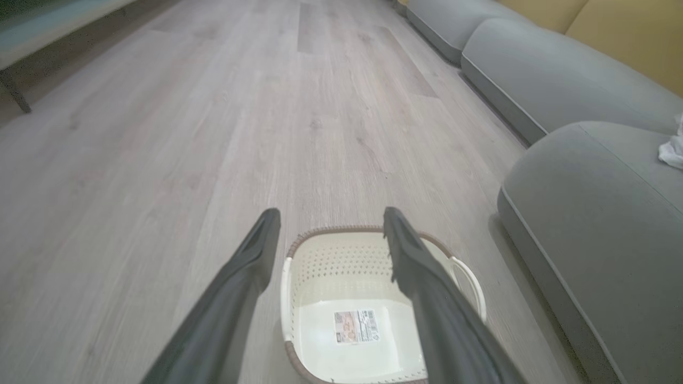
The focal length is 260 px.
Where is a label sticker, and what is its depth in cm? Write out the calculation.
Position in the image: (356, 329)
Endpoints: (335, 328), (377, 324)
Apparent size = sqrt((377 - 335)^2 + (328 - 324)^2) = 42 px
Actual size: about 8.1 cm
Depth = focal length * actual size / apparent size = 260 * 8.1 / 42 = 50.1 cm
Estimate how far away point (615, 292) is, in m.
0.417
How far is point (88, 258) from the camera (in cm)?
49.6
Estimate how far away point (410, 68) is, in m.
1.598
